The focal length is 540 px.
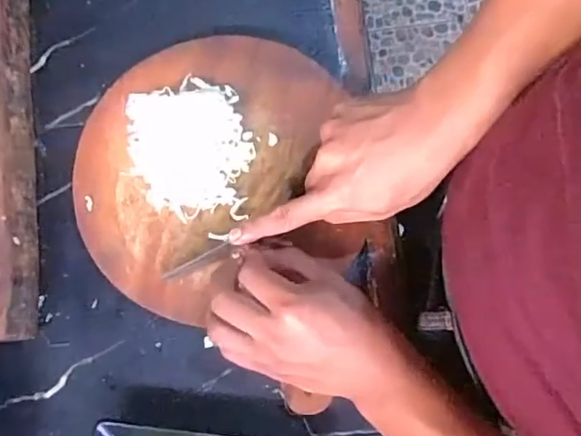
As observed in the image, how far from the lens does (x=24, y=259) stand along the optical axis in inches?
17.66

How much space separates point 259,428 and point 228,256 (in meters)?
0.141

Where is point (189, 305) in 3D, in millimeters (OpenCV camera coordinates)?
(-85, 73, 444)

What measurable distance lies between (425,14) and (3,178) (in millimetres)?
1209

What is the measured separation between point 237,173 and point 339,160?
11.3cm

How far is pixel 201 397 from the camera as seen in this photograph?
44.2 cm

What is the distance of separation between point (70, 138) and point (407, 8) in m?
1.126

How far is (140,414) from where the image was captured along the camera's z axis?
0.431 metres

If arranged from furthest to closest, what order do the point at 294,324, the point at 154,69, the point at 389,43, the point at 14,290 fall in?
1. the point at 389,43
2. the point at 154,69
3. the point at 14,290
4. the point at 294,324

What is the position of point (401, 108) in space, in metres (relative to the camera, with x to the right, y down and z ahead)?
(0.077, -0.077, 0.386)

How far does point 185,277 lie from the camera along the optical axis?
45.4 cm

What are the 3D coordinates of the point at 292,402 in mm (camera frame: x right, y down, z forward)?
(1, 152, 441)

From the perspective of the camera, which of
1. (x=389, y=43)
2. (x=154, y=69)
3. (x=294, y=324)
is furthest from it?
(x=389, y=43)

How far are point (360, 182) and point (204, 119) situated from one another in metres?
0.163

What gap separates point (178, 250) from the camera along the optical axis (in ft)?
1.495

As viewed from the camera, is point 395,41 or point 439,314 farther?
point 395,41

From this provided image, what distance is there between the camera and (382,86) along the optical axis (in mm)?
1371

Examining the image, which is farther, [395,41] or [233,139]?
[395,41]

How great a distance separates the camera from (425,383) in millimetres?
369

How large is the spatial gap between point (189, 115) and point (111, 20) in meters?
0.140

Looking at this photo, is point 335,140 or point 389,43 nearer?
point 335,140

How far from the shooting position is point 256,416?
43.4cm

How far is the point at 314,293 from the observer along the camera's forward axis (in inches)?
15.25
